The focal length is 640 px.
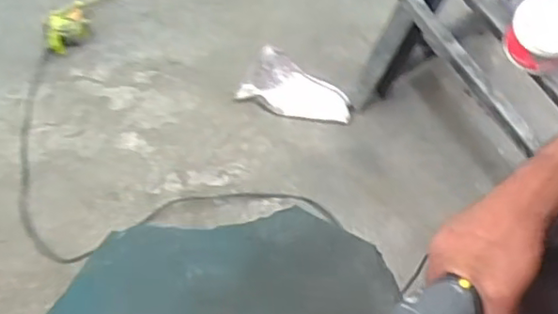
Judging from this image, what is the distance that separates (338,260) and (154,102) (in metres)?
0.702

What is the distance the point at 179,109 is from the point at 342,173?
357 mm

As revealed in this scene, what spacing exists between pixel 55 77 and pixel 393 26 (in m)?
0.680

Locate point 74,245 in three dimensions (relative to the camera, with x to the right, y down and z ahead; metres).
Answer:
(-0.375, 0.164, 1.218)

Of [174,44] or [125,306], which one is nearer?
[125,306]

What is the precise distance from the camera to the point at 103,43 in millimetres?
1334

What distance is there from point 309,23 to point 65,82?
0.524 meters

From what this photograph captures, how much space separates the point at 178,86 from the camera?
4.391 ft

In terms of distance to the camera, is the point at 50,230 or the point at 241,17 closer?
the point at 50,230

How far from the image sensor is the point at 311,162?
1.321 meters

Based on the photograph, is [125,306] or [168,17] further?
[168,17]

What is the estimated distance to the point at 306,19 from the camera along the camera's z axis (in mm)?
1422

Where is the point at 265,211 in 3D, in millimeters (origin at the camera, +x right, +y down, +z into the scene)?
(-26, 108, 1283)

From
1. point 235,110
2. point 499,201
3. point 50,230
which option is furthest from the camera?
point 235,110

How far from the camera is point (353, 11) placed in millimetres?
1437

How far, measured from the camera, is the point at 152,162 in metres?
1.288

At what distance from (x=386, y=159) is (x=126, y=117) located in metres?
0.535

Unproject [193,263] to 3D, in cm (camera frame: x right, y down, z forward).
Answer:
(-9.6, 12.0, 73.2)

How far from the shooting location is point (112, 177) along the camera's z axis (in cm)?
127.2

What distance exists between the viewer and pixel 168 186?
127.0 cm

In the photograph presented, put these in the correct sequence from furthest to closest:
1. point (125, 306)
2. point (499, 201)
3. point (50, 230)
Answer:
point (50, 230), point (125, 306), point (499, 201)

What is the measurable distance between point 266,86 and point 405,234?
428 mm

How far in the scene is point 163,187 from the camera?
1.268m
